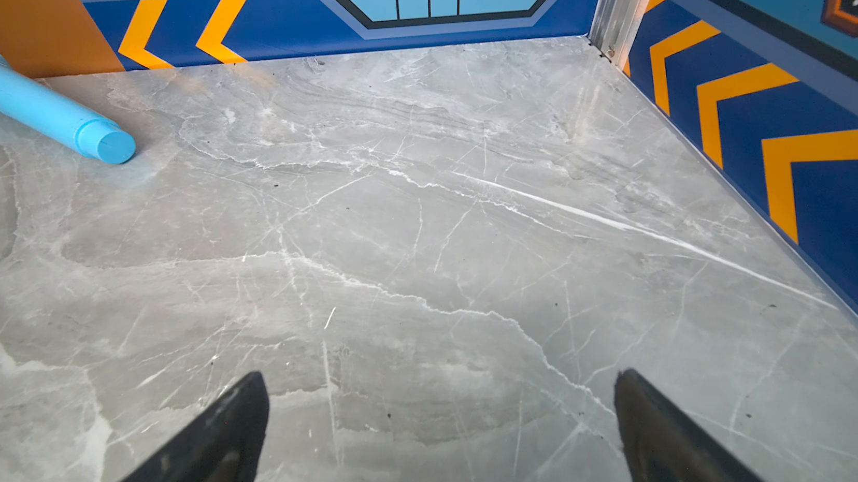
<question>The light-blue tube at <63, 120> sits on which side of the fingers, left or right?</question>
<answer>left</answer>
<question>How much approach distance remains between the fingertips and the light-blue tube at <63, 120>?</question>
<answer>about 19.6 cm</answer>
